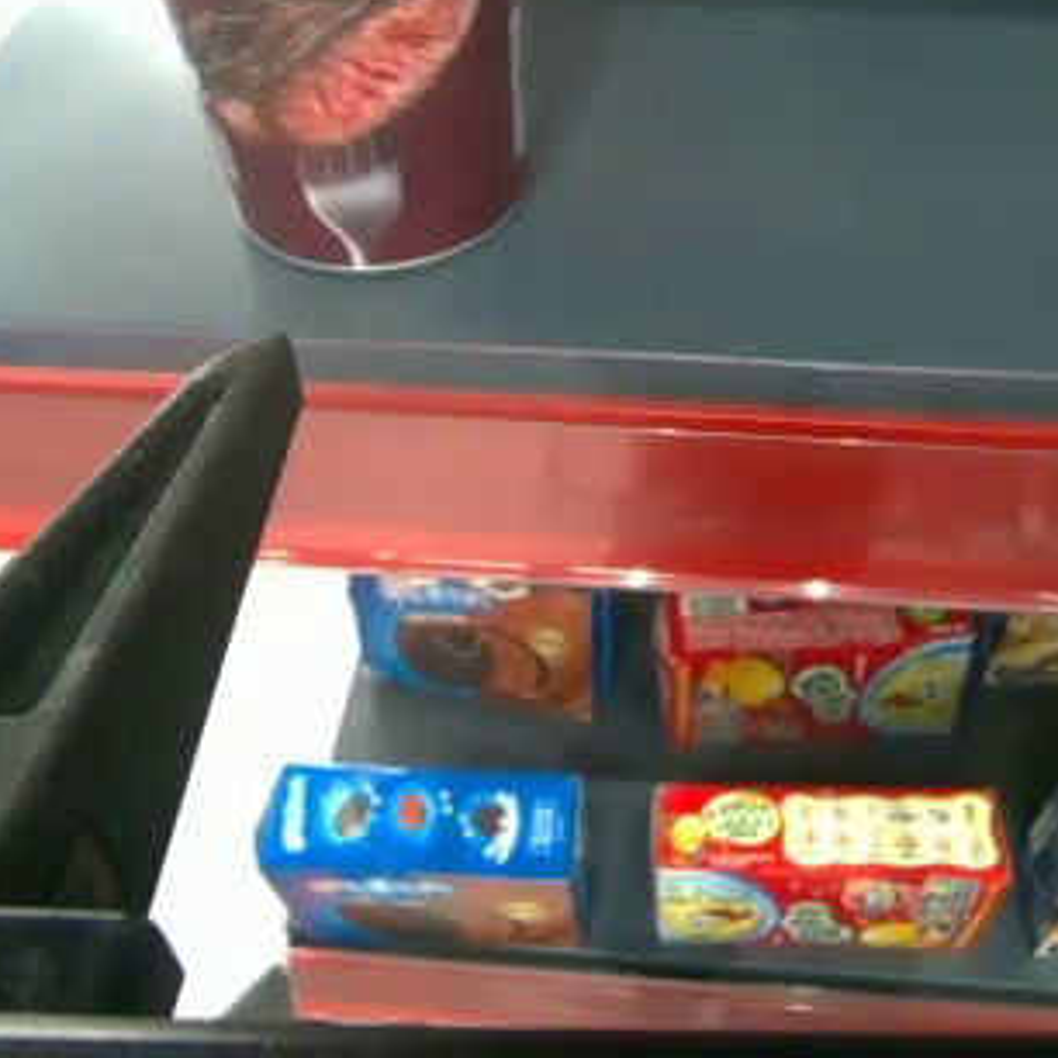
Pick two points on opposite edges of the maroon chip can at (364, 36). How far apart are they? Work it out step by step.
Physical span ~ 5.7 cm
Edges: (183, 43), (511, 31)
Span in the image = sqrt((511 - 183)**2 + (43 - 31)**2) = 328 px
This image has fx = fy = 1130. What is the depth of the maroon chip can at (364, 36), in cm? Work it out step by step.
Depth = focal length * physical span / span in the image = 1130 * 5.7 / 328 = 19.6 cm
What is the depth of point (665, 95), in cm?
26.3
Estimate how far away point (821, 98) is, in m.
0.263
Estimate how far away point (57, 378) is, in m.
0.210
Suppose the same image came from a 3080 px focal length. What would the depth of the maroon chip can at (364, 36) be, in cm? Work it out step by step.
Depth = focal length * physical span / span in the image = 3080 * 5.7 / 328 = 53.5 cm
